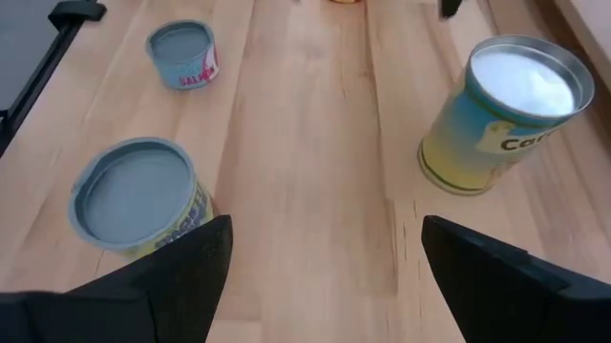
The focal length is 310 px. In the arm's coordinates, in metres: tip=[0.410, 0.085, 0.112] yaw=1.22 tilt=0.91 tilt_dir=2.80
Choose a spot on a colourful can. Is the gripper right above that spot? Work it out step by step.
Colourful can: pixel (181, 49)
Spot straight below the gripper: (321, 292)
Error right in the image ≈ -0.131 m
Error up in the image ≈ 0.217 m
Image right, in the arm's axes = (cos(yaw), sin(yaw)) = (cos(1.22), sin(1.22)) = (0.344, 0.939)
Image up, in the arm's axes = (-sin(yaw), cos(yaw)) = (-0.939, 0.344)
Move = error right * image right + error up * image up = -0.131 * (0.344, 0.939) + 0.217 * (-0.939, 0.344) = (-0.249, -0.048) m
New position = tip + move = (0.410, 0.085) + (-0.249, -0.048) = (0.161, 0.037) m
Length of the move = sqrt((-0.249)^2 + (-0.048)^2) = 0.254 m
Lined up (within 0.02 m)? 0.254 >= 0.02, so no
